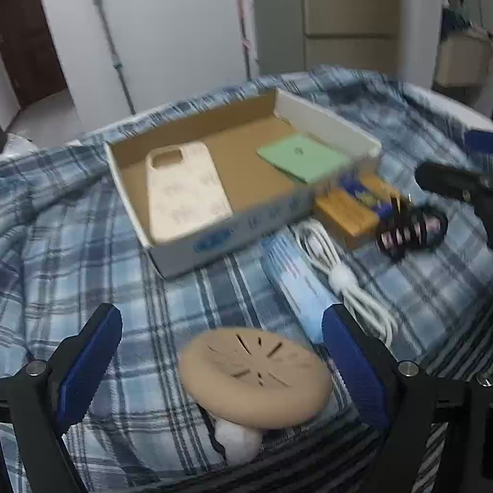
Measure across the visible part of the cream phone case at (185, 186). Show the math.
Physical size ≈ 7.5 cm
Opposite edges: (148, 201), (218, 174)
Size in pixels = √((218 - 148)² + (201 - 174)²) = 75 px
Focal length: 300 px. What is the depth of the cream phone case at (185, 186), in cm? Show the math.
Distance from the camera = focal length · physical size / size in pixels = 300 · 7.5 / 75 = 30.0 cm
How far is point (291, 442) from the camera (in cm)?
12.2
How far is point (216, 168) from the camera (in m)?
0.322
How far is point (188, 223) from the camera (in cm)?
25.2
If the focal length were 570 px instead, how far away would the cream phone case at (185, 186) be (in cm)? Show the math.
Distance from the camera = focal length · physical size / size in pixels = 570 · 7.5 / 75 = 57.0 cm
